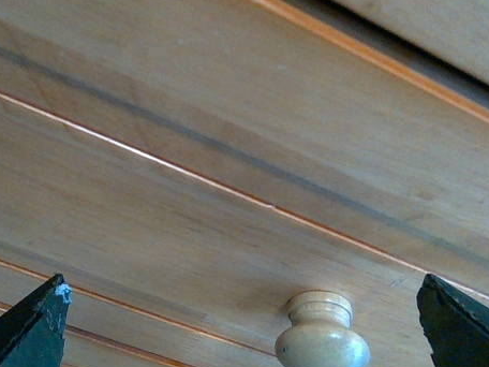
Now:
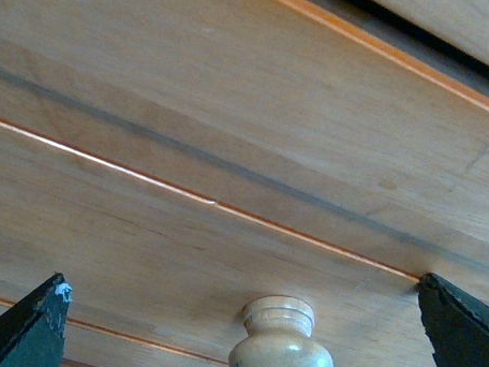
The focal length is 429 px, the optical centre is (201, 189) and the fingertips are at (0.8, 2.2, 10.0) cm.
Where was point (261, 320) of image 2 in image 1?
[305, 311]
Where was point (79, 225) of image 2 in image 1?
[152, 222]
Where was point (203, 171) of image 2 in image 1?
[265, 179]
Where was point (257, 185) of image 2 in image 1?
[311, 192]
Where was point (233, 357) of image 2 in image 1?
[280, 342]
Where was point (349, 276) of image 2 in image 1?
[386, 275]
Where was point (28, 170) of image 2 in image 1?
[115, 174]
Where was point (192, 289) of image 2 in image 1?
[244, 282]
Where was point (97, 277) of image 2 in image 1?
[160, 268]
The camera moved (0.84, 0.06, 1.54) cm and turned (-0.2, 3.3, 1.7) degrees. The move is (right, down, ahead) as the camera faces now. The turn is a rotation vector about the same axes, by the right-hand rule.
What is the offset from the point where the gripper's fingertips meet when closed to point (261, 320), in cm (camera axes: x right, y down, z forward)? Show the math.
Same point in image 1: (305, 311)
Lens distortion: small
Without the rotation = (305, 311) rotated by (0.2, -3.3, -1.7) degrees = (283, 305)
Disparity in x = 283 − 261 = 22 px
Pixels from centre = 283 − 201 = 82 px
Depth = (focal length × move right − pixels from centre × move ahead) ÷ disparity = (429 × 0.84 − 82 × 1.54) ÷ 22 = (360.36 − 126.28) ÷ 22 = 234.08 ÷ 22 = 10.6 cm
Right of the camera = (x − centre x) × depth ÷ focal length = (261 − 201) × 10.6 ÷ 429 = 1.5 cm
Down from the camera = (y − centre y) × depth ÷ focal length = (320 − 189) × 10.6 ÷ 429 = 3.2 cm
Offset = (right, down, depth) − fingertips = (1.5, 3.2, 10.6) − (0.8, 2.2, 10.0) = (0.7, 1.0, 0.6) cm
Between the fingers? maybe
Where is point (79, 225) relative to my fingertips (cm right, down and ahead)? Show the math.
Same point in image 1: (152, 222)
Lens distortion: small
Without the rotation = (152, 222) rotated by (0.2, -3.3, -1.7) degrees = (128, 223)
Disparity in x = 128 − 79 = 49 px
Pixels from centre = 128 − 201 = -73 px
Depth = (focal length × move right − pixels from centre × move ahead) ÷ disparity = (429 × 0.84 − (-73) × 1.54) ÷ 49 = (360.36 − (-112.42)) ÷ 49 = 472.78 ÷ 49 = 9.6 cm
Right of the camera = (x − centre x) × depth ÷ focal length = (79 − 201) × 9.6 ÷ 429 = -2.7 cm
Down from the camera = (y − centre y) × depth ÷ focal length = (225 − 189) × 9.6 ÷ 429 = 0.8 cm
Offset = (right, down, depth) − fingertips = (-2.7, 0.8, 9.6) − (0.8, 2.2, 10.0) = (-3.5, -1.4, -0.4) cm
Between the fingers? maybe
